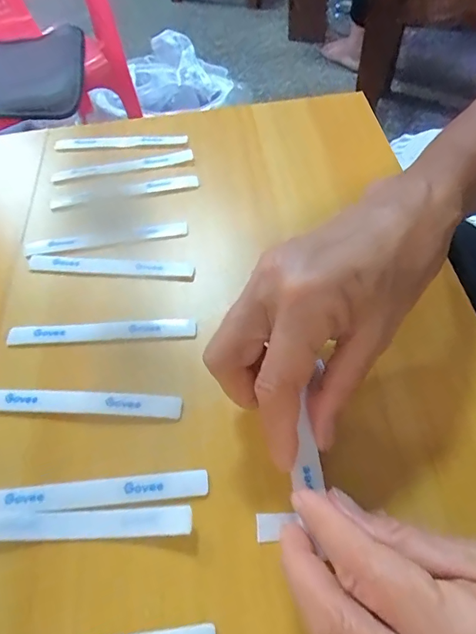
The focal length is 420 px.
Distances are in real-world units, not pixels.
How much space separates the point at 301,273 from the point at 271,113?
279mm

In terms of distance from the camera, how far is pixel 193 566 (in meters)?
0.20

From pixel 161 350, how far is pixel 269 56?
4.954 feet

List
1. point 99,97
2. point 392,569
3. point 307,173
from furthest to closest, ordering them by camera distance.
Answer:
point 99,97
point 307,173
point 392,569

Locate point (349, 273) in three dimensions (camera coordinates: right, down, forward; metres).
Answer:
(0.046, -0.018, 0.173)

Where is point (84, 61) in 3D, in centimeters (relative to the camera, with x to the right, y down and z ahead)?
(-32.7, -54.3, 89.6)

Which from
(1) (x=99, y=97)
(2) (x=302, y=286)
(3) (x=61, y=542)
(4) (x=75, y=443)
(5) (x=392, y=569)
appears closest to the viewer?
(5) (x=392, y=569)

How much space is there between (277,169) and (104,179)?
14.6 cm

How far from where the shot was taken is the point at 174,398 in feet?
0.78

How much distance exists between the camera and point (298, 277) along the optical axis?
17.4 cm

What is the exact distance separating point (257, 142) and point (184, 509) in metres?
0.31

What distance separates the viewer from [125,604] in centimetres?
18.7

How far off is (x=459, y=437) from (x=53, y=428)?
8.66 inches

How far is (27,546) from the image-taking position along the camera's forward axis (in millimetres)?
203

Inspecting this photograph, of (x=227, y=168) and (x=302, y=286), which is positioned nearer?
(x=302, y=286)

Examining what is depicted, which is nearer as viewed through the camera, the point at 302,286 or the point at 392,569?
the point at 392,569

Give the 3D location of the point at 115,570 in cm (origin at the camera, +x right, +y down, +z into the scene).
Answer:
(-5.7, 11.8, 19.6)

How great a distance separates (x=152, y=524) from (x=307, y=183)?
11.27 inches

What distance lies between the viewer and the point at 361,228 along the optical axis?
19.0 cm

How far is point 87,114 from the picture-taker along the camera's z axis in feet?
3.73

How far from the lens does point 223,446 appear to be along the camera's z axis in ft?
0.73

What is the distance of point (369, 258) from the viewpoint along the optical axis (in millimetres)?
177
